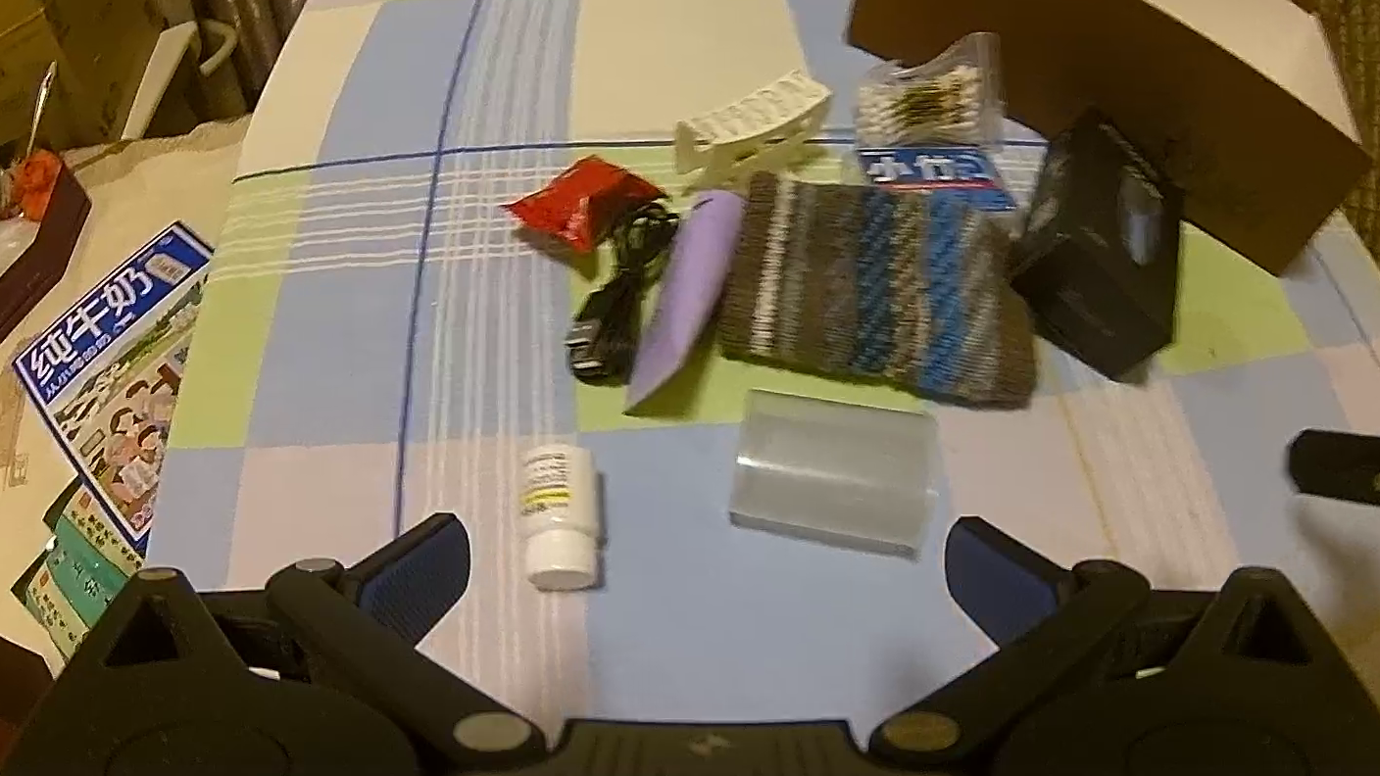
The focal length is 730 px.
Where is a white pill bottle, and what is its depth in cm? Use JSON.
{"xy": [560, 517], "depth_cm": 24.3}
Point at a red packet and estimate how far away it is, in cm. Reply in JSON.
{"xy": [575, 201], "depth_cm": 32.4}
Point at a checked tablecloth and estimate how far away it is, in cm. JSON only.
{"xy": [493, 47], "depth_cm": 42.6}
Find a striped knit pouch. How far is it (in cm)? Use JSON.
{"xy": [875, 291], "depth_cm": 30.3}
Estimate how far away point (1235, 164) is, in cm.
35.1
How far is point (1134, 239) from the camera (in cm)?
30.8
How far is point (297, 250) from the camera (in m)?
0.331
